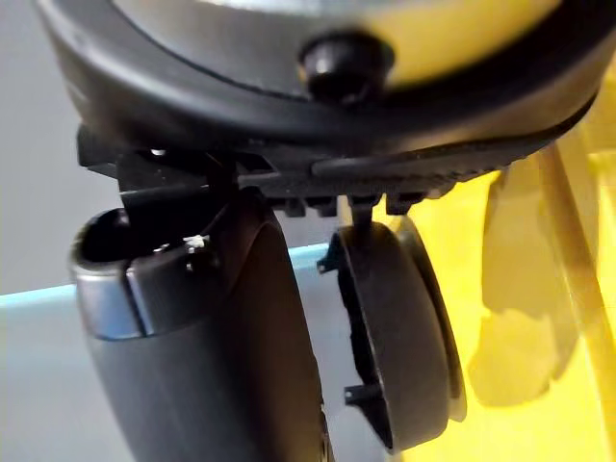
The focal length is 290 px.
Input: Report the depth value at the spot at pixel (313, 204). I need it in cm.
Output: 10.6 centimetres.
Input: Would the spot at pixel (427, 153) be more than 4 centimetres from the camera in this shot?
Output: Yes.
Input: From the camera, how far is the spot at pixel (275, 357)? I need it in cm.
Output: 7.8 centimetres.
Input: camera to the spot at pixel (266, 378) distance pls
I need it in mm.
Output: 73 millimetres.
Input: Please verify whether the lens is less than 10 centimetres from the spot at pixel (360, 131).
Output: Yes.
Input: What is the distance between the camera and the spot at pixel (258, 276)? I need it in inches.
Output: 2.9 inches.
